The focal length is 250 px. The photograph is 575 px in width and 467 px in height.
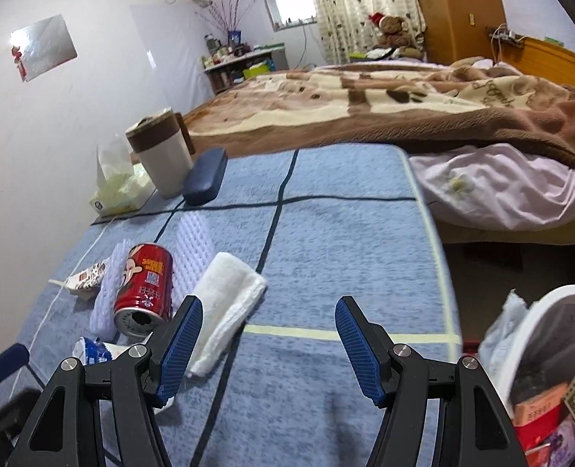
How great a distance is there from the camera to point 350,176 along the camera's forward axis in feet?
0.995

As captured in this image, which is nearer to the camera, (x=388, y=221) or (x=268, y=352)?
(x=268, y=352)

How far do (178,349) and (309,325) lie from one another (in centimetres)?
11.4

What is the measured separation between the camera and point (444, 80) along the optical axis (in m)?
0.692

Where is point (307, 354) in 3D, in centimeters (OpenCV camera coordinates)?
(1.5, 8.2, 15.8)

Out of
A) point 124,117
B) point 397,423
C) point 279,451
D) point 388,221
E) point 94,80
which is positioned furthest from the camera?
point 124,117

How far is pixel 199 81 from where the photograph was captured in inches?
76.09

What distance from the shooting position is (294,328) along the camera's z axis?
175 mm

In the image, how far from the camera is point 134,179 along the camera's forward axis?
372 millimetres

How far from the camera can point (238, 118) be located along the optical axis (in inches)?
30.68

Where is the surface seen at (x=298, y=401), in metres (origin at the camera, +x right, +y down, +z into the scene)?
(0.009, 0.107, 0.135)

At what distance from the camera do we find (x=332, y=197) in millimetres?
273

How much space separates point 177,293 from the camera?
188 mm

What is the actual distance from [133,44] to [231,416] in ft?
6.851

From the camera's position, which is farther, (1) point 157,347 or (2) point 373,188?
(2) point 373,188

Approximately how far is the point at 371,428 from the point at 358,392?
0.027 meters

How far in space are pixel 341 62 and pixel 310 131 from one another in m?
2.072

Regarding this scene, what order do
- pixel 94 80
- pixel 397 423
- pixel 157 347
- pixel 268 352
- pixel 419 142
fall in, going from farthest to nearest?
pixel 94 80 > pixel 419 142 > pixel 268 352 > pixel 157 347 > pixel 397 423

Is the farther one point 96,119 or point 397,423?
point 96,119

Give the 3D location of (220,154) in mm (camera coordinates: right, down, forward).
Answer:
(-110, -133, 397)

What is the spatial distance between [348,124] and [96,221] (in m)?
0.592

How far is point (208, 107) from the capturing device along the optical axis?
0.995m

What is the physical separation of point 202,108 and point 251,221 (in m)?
0.954
